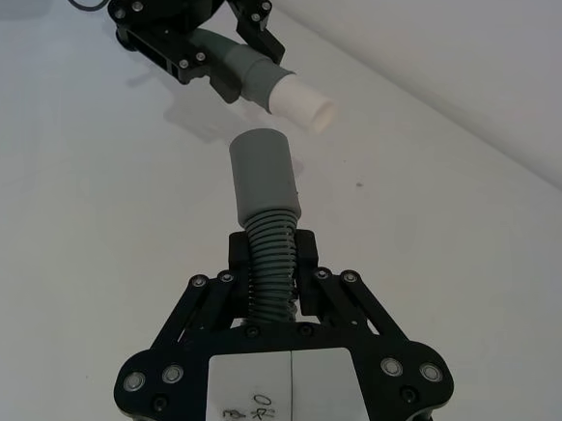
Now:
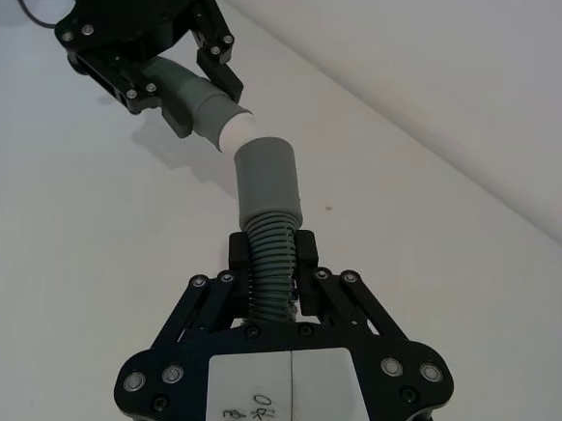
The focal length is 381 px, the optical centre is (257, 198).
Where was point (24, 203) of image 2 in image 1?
[57, 190]
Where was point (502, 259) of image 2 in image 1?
[538, 228]
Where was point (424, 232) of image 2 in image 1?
[455, 204]
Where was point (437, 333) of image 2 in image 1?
[476, 304]
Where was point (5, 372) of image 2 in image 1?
[52, 352]
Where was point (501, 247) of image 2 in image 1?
[536, 217]
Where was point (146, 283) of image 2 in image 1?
[181, 264]
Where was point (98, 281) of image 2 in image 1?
[133, 263]
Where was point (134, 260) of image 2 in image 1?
[168, 241]
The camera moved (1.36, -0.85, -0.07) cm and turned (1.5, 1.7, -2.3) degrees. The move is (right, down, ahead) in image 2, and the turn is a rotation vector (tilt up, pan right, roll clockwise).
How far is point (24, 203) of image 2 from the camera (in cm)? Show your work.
Same point in image 1: (57, 190)
Lens distortion: small
Corrected for the turn = (57, 190) rotated by (-1.5, -1.7, 2.3) degrees = (43, 192)
Disparity in x = 43 - 24 = 19 px
Pixels from centre = 43 - 257 = -214 px
Depth = (focal length × move right - pixels from centre × move ahead) / disparity = (381 × 1.36 - (-214) × (-0.07)) / 19 = (518.16 - 14.98) / 19 = 503.18 / 19 = 26.5 cm
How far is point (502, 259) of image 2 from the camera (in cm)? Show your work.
Same point in image 1: (538, 228)
Lens distortion: small
Corrected for the turn = (538, 228) rotated by (-1.5, -1.7, 2.3) degrees = (520, 248)
Disparity in x = 520 - 502 = 18 px
Pixels from centre = 520 - 257 = 263 px
Depth = (focal length × move right - pixels from centre × move ahead) / disparity = (381 × 1.36 - 263 × (-0.07)) / 18 = (518.16 - (-18.41)) / 18 = 536.57 / 18 = 29.8 cm
